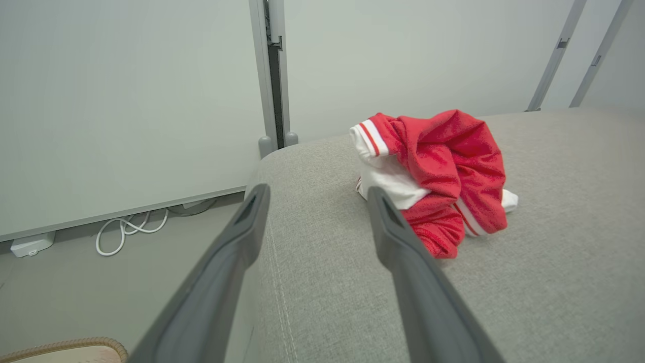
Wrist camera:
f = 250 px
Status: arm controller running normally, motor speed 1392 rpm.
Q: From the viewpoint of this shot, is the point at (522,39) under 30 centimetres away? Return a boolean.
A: false
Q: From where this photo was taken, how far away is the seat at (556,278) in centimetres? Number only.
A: 20.7
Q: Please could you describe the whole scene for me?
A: A crumpled red and white piece of clothing lies on a grey fabric surface, with two gripper fingers in the foreground. Behind it are pale panels with metal-coloured frames. To the left, a white cord rests on the grey floor, and part of a tan-edged object shows in the bottom corner.
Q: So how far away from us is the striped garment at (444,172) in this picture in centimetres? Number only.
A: 21.9
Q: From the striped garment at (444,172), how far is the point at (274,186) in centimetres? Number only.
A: 22.6
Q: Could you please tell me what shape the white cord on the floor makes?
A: The white cord lies in loose, curving loops.
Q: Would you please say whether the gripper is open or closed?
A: It is open.
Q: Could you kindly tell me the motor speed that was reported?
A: 1392 rpm
